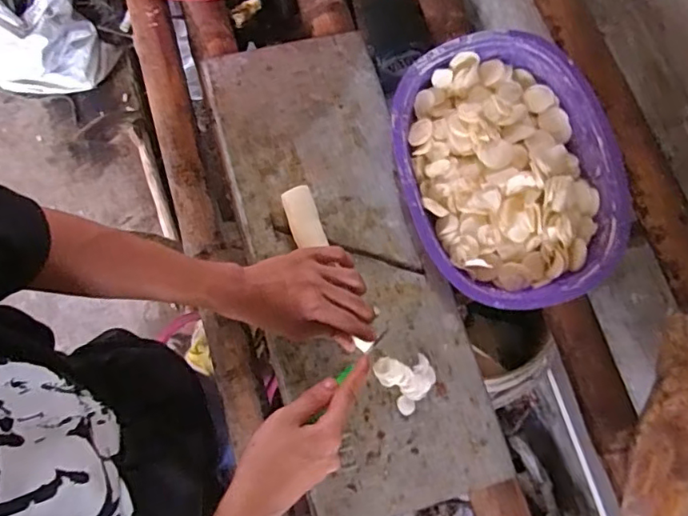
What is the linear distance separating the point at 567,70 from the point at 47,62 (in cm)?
136.5

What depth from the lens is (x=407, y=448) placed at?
58.3 centimetres

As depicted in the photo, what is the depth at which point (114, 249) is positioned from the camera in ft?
1.495

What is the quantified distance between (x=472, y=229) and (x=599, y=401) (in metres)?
0.234

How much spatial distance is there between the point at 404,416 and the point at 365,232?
0.646 ft

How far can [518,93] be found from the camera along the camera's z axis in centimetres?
65.1

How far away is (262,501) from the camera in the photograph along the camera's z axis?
1.453 feet

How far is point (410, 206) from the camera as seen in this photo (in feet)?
2.075

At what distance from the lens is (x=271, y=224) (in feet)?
2.002

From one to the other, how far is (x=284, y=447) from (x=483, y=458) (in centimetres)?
23.3

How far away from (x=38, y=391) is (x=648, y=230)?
0.682m

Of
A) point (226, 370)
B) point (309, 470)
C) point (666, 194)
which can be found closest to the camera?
point (309, 470)

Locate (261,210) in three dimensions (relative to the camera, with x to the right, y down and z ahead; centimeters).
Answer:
(-9.2, -5.3, 61.1)

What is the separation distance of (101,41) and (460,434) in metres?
1.472

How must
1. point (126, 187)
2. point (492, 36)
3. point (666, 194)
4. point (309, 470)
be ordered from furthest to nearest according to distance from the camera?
point (126, 187), point (666, 194), point (492, 36), point (309, 470)

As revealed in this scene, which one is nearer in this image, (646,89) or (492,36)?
(492,36)

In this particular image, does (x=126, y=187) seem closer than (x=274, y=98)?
No

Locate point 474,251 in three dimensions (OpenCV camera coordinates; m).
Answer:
(0.137, -0.008, 0.619)

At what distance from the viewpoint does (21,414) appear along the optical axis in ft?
1.047

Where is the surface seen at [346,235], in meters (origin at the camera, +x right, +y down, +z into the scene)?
(0.001, -0.026, 0.628)

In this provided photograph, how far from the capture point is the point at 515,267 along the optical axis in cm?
62.6

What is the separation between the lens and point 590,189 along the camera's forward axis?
0.637 meters
